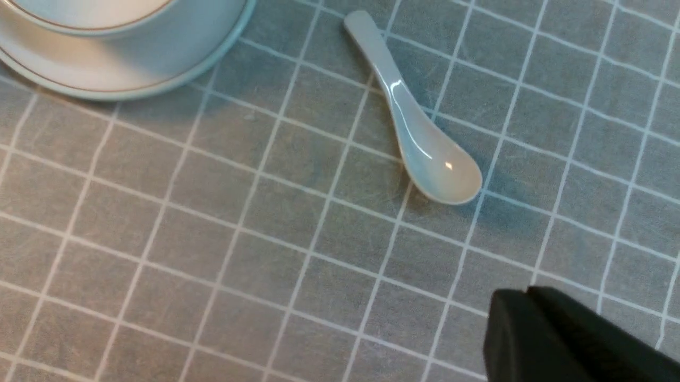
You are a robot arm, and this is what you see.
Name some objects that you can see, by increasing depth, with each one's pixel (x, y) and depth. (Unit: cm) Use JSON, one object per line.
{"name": "white plate", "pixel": [189, 38], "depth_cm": 30.2}
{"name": "white ceramic spoon", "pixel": [443, 171], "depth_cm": 30.6}

